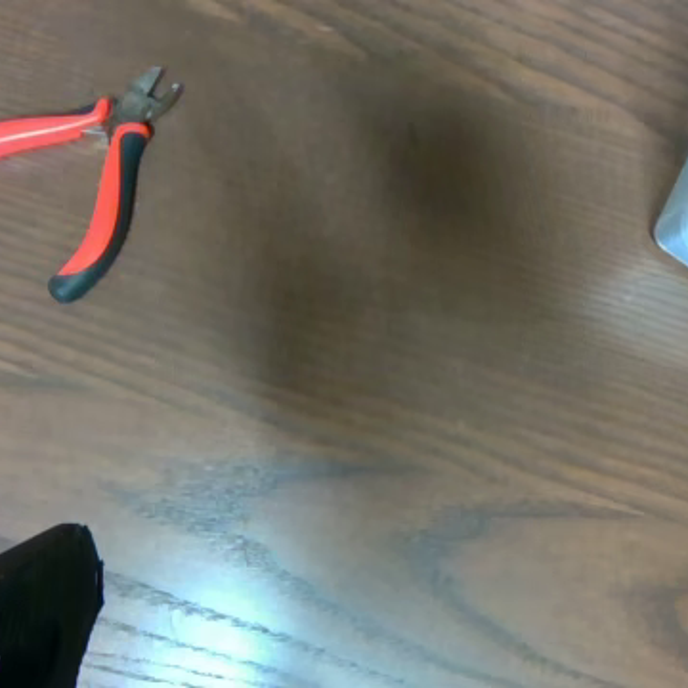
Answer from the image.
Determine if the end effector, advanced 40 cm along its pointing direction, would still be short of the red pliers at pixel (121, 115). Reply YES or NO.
NO
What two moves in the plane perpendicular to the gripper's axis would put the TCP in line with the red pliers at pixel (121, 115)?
12.4 cm to the left, 4.3 cm up
